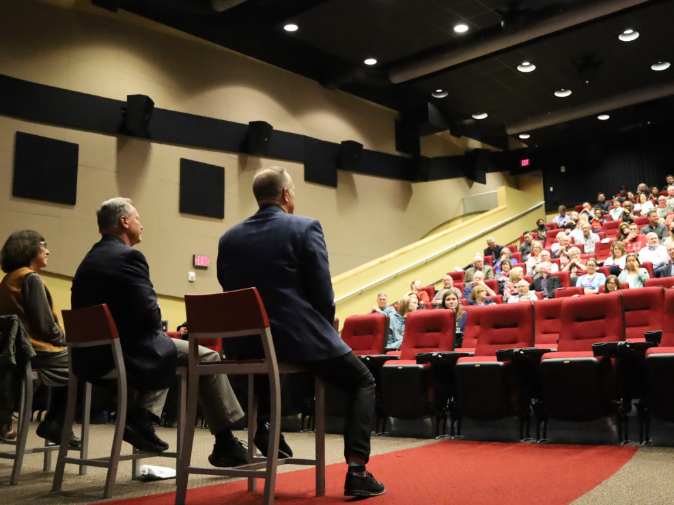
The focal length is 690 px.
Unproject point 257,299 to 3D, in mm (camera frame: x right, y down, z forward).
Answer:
(-225, 134, 1970)

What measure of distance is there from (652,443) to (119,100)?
7.12 m

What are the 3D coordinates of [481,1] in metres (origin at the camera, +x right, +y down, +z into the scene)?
(1.80, -3.13, 8.46)

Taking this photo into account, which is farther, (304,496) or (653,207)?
(653,207)

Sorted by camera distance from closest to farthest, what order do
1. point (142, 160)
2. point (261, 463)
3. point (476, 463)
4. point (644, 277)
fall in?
point (261, 463) < point (476, 463) < point (644, 277) < point (142, 160)

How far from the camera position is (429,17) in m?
8.87

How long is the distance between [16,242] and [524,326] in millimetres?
2757

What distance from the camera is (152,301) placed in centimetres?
249

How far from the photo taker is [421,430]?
14.1ft

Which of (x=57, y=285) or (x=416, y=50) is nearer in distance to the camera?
(x=57, y=285)

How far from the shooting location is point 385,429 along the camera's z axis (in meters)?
4.39

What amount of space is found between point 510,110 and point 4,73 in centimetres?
825

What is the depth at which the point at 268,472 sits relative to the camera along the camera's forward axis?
1.96 metres

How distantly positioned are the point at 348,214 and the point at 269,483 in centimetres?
889

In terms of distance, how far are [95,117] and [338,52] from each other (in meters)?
3.67

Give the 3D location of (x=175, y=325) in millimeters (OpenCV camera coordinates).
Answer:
(-1887, 861, 8235)

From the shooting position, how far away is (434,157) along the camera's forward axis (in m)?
12.5

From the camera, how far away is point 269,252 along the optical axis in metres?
2.19

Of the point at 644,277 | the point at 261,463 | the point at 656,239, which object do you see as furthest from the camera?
the point at 656,239

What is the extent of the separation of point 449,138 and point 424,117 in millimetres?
1753

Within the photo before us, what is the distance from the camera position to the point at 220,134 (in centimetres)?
921

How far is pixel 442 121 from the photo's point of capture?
1189 cm

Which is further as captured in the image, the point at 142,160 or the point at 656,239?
the point at 142,160
